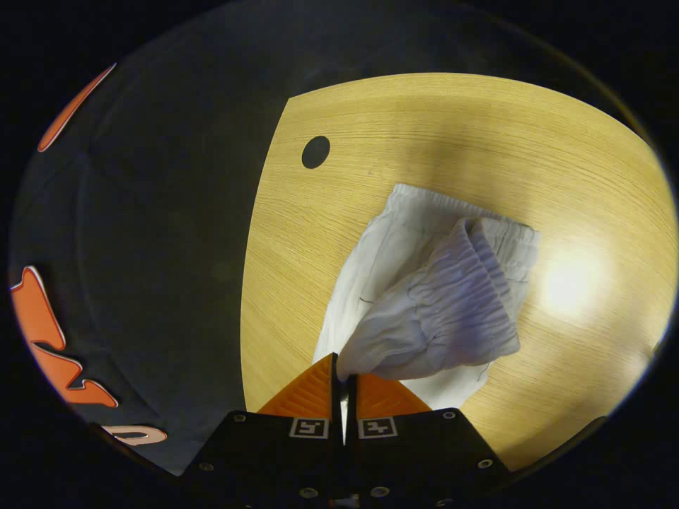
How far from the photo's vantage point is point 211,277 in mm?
386

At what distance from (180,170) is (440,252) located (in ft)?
1.303

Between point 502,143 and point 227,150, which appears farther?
point 227,150

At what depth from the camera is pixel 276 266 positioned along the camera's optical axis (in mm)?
355

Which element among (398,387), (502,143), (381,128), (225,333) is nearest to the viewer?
(398,387)

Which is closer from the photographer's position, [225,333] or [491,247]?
[491,247]

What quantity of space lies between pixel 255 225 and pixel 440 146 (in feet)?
1.130

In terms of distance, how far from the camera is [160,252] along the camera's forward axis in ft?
0.970

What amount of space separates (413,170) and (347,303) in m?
0.175

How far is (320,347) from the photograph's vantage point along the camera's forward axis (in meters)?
0.276

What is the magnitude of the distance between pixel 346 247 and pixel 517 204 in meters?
0.187

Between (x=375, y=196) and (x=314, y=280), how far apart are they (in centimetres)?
14.5

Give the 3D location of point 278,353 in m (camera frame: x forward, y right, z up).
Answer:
(0.365, -0.112, -0.203)

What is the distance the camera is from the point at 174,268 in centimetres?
32.1

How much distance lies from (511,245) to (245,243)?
430 millimetres

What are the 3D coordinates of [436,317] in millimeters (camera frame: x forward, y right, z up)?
(141, 67, -49)

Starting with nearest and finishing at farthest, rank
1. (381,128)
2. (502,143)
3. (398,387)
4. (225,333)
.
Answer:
(398,387)
(502,143)
(381,128)
(225,333)

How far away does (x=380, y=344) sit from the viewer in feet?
0.409

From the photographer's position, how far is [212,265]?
381 mm

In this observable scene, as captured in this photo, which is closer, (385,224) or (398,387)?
(398,387)

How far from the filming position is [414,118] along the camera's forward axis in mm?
199

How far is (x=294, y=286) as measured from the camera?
325 millimetres

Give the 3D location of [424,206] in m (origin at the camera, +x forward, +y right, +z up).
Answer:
(0.190, 0.076, 0.049)
